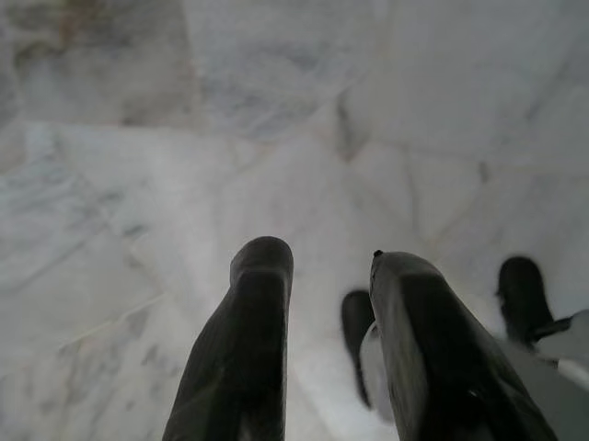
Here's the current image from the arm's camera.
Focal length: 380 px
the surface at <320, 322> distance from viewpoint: 61.6 centimetres.
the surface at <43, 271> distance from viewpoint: 63.4 centimetres.
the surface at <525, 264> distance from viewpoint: 59.6 centimetres.
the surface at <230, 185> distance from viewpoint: 62.1 centimetres.
